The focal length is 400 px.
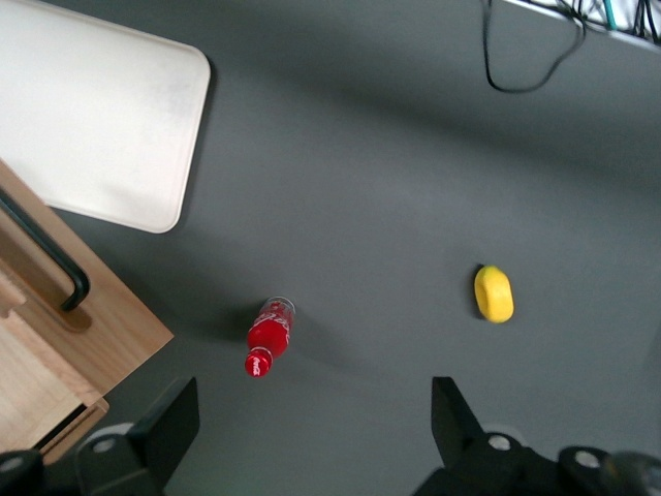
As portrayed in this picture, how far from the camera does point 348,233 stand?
0.602 metres

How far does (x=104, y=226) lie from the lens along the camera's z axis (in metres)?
0.592

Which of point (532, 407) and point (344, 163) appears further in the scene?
point (532, 407)

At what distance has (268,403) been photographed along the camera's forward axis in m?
0.642

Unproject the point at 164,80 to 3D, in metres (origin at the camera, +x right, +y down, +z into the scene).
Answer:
(-0.242, -0.239, 0.561)

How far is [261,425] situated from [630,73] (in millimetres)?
778

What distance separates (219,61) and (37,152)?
0.296 meters

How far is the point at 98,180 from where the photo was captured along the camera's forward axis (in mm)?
580

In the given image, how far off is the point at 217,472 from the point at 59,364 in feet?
1.506

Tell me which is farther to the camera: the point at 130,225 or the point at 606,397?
the point at 606,397

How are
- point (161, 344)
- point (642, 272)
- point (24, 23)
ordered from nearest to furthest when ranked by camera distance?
point (161, 344)
point (24, 23)
point (642, 272)

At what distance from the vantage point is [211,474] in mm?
660

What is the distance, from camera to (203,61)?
1.826 feet

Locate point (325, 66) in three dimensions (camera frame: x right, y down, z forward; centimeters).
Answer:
(-1.4, -25.8, 56.4)

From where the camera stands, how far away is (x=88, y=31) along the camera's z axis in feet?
1.797

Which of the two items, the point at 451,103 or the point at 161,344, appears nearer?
the point at 161,344

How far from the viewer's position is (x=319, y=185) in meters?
0.590

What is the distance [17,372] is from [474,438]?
45.7 centimetres

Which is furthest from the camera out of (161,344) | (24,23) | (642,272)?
(642,272)

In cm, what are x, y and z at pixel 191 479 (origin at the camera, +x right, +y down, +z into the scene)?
(-24.1, 38.8, 66.1)

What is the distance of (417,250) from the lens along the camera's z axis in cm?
60.8

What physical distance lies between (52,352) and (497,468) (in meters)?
0.332

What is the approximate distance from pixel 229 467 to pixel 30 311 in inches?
18.83
